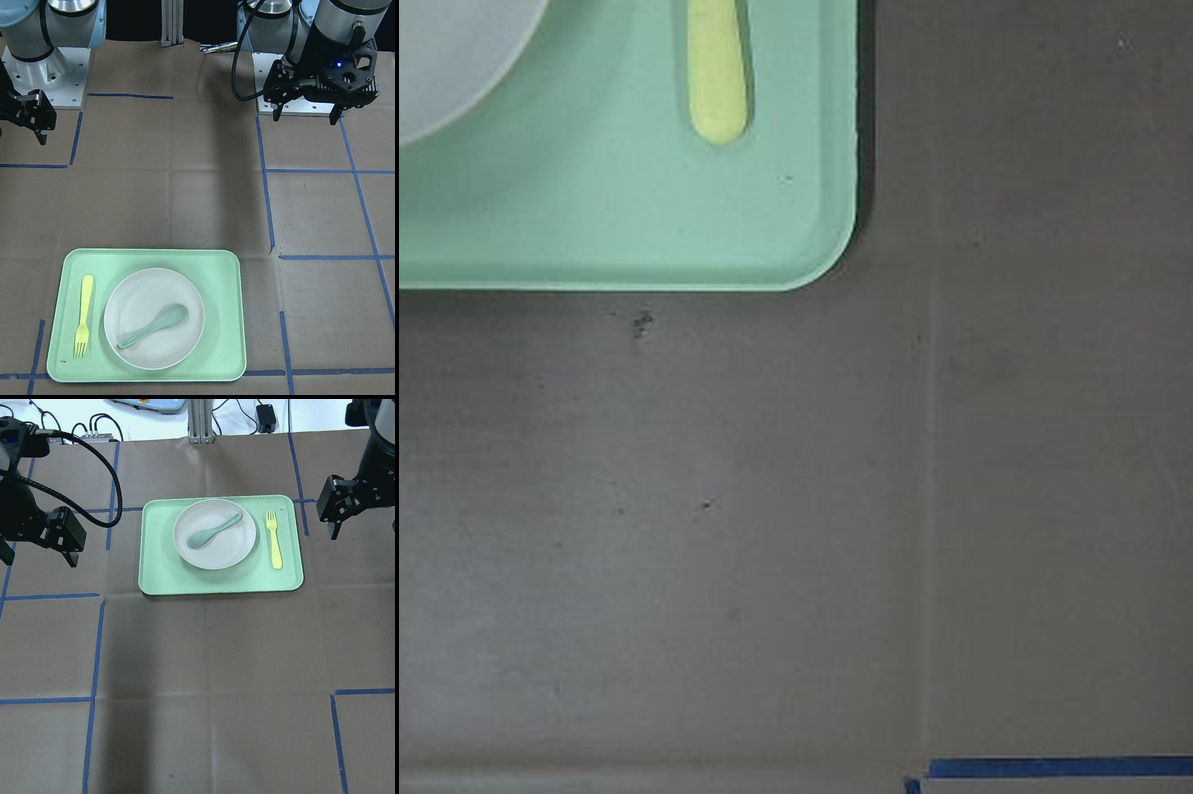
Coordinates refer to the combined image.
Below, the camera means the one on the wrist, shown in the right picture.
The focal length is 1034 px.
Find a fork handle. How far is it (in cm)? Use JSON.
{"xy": [713, 36], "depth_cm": 40.0}
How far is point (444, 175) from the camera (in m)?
0.41
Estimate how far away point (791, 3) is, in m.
0.40
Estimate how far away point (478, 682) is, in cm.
46.8
